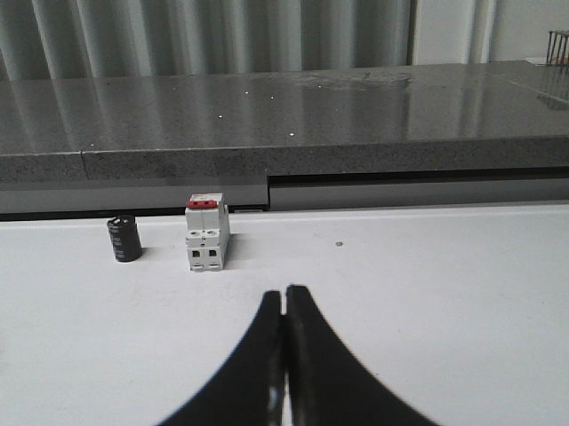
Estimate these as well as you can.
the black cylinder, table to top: 0.047 metres
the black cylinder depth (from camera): 0.490 metres
